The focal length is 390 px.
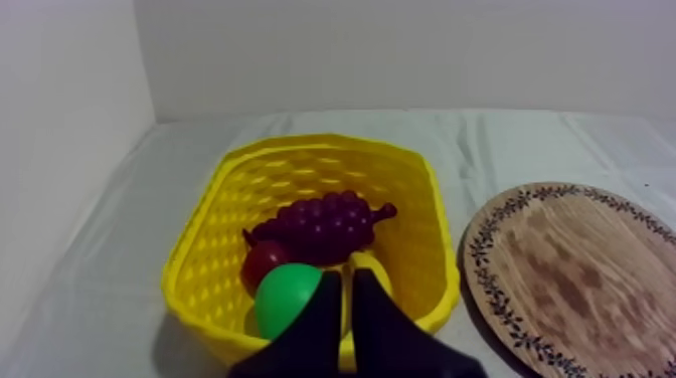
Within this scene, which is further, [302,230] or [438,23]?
[438,23]

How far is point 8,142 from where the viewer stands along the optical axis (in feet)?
1.075

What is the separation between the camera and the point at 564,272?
36.0 cm

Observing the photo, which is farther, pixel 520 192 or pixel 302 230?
pixel 520 192

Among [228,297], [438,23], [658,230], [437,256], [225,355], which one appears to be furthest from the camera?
[438,23]

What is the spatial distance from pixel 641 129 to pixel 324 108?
0.681m

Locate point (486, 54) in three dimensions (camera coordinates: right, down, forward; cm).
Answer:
(27.6, -25.5, 65.2)

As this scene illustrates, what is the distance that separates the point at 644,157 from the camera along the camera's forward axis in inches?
21.68

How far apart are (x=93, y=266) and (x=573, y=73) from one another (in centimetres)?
88.6

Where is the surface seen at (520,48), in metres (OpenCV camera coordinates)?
(0.345, -0.271, 0.640)

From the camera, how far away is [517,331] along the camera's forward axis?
306mm

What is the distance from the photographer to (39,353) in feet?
0.982

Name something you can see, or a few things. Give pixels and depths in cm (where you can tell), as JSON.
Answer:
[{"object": "small red fruit", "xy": [264, 263]}, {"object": "basket", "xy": [302, 171], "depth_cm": 40.1}, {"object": "grapes", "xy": [325, 224], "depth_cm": 36.1}]

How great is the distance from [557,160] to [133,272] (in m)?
0.621

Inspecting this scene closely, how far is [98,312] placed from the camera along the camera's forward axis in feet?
1.146

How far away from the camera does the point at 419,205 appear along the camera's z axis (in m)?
0.330

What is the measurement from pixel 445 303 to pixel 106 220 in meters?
0.471

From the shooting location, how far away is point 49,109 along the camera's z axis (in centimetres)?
40.3
